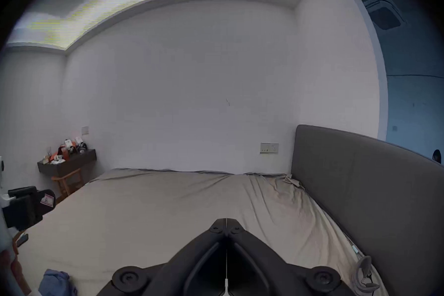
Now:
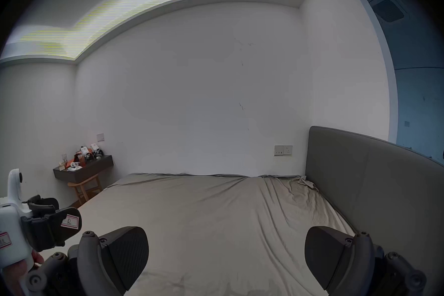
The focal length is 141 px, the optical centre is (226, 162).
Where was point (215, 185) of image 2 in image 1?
[198, 182]
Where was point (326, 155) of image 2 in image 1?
[312, 154]
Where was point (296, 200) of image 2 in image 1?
[282, 198]
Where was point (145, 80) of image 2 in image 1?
[133, 72]
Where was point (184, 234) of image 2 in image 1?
[164, 230]
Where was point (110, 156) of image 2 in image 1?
[94, 150]
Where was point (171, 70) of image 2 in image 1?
[160, 63]
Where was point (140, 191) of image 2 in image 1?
[122, 186]
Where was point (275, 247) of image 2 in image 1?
hidden
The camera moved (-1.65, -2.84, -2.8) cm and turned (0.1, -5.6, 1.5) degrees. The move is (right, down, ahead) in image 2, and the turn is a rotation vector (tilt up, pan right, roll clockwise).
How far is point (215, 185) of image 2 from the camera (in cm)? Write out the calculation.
Same point in image 1: (198, 182)
Lens distortion: small
Corrected for the turn = (198, 182) rotated by (-0.1, 5.6, -1.5) degrees = (213, 183)
Disparity in x = 213 - 215 = -2 px, too small to triangulate
Depth ~ 117.9 cm
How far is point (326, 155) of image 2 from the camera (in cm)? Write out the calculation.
Same point in image 1: (312, 154)
Lens distortion: too large to triangulate
Depth ~ 89.2 cm
